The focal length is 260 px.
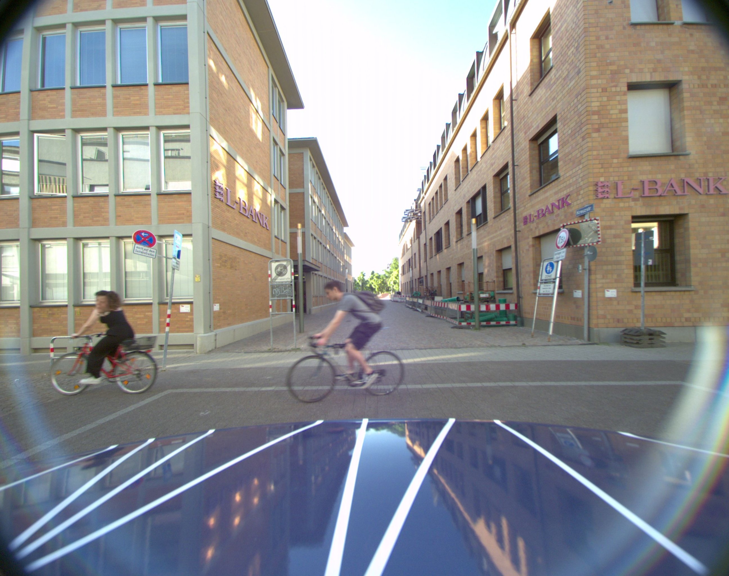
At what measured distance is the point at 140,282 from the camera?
7580mm

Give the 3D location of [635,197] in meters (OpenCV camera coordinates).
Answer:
(7.47, -2.57, 7.09)

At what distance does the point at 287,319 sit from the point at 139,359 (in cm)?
1015

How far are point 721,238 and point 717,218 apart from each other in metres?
0.57

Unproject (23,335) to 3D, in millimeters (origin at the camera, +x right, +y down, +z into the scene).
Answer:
(-9932, 1279, 7425)

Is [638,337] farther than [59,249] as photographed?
No

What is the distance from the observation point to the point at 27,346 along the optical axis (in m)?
7.44

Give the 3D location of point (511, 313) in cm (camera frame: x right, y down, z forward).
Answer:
(633, 97, 1114)

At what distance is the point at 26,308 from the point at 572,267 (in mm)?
16217

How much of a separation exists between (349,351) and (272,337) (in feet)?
25.4

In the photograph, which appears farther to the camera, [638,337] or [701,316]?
[701,316]

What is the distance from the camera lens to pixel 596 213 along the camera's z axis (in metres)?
7.09

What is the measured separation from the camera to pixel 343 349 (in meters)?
3.56

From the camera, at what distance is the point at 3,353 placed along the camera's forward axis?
746 cm

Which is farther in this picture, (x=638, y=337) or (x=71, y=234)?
(x=71, y=234)

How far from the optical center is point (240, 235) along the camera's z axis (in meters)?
9.82

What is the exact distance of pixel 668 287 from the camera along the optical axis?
742cm

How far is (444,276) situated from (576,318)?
1453cm

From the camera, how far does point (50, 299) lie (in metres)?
7.65

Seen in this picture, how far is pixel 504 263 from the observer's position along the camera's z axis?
1256cm

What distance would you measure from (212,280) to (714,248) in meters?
14.4
